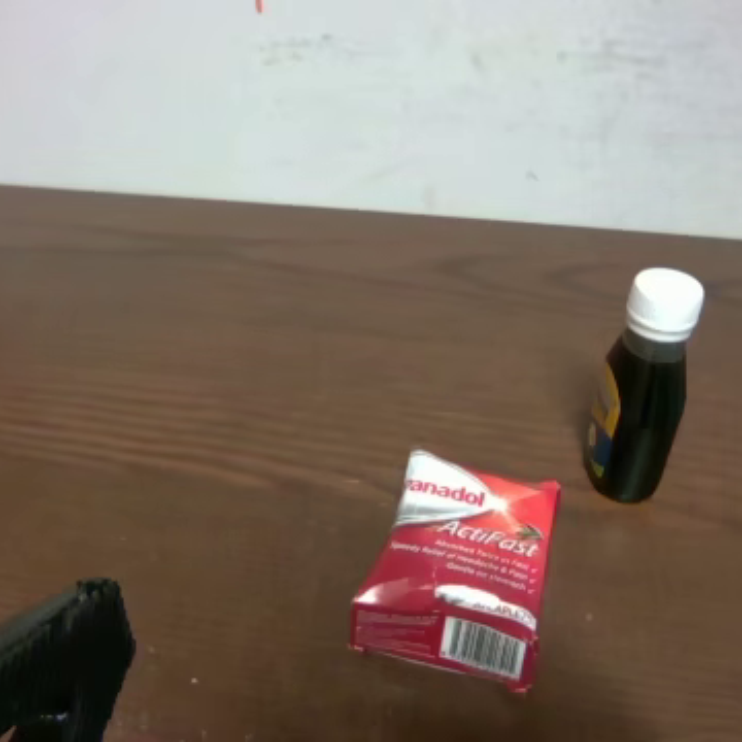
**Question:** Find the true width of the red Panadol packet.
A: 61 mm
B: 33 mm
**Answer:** A

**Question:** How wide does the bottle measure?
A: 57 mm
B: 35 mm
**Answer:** B

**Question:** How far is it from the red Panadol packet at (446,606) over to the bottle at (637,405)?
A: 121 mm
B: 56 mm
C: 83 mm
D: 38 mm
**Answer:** A

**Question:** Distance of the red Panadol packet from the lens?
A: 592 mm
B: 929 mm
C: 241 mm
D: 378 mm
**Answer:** C

